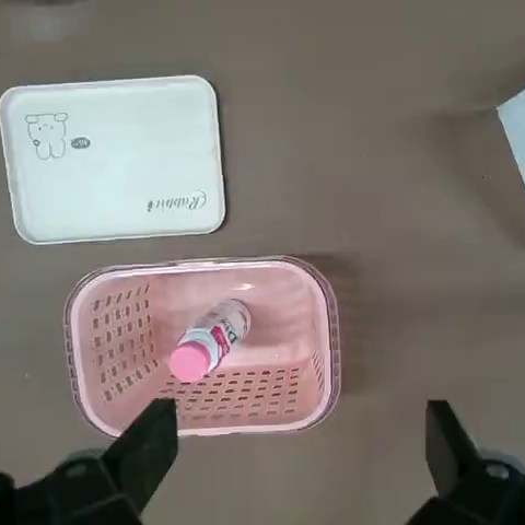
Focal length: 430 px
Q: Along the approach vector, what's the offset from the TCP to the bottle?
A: 333 millimetres
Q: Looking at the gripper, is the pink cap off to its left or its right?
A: left
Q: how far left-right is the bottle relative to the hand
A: left 121 millimetres
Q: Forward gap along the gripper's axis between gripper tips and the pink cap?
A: 269 millimetres
